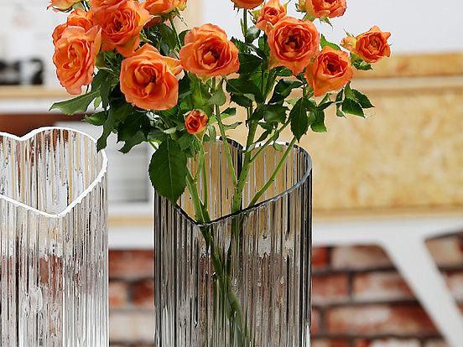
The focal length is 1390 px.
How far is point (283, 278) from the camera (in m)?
0.990
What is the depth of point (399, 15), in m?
2.126
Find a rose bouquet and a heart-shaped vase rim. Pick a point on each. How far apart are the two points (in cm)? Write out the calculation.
Rose bouquet: at (205, 68), depth ~ 91.3 cm
Heart-shaped vase rim: at (20, 141), depth ~ 107.0 cm
Offset in the image plane ~ 13.9 cm
Depth offset = 107.0 - 91.3 = 15.7 cm
Distance = sqrt(offset in the image plane**2 + depth offset**2) = sqrt(13.9**2 + 15.7**2) = 21.0 cm
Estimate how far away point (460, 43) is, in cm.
213.0
